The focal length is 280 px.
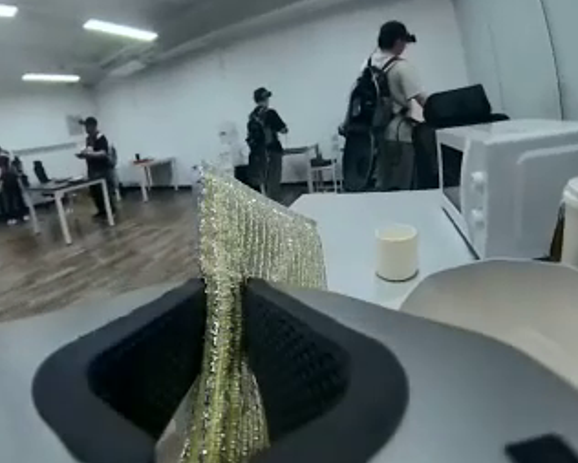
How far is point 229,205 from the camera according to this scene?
11.9 centimetres

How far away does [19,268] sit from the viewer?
204.8 cm

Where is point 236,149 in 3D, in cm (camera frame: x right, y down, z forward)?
(-84.9, -134.6, 441.9)

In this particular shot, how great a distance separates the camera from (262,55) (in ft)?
12.43

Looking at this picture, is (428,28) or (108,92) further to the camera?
(108,92)

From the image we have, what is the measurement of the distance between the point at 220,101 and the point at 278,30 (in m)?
1.57

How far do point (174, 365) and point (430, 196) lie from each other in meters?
1.11

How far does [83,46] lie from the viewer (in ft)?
10.83

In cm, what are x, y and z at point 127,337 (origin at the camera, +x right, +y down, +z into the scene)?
(-4.0, 3.0, 6.7)

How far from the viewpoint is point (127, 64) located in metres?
4.11

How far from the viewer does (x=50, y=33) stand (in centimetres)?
256.2

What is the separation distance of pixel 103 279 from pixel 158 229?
1.17 metres

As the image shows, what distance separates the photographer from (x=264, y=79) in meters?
3.92

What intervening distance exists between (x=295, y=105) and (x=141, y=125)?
3242 millimetres

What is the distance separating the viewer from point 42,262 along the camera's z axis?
7.251 feet

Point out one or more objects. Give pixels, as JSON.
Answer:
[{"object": "pan", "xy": [531, 323]}, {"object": "gold mesh scrubber", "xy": [247, 268]}]

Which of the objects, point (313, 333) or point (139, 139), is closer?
point (313, 333)
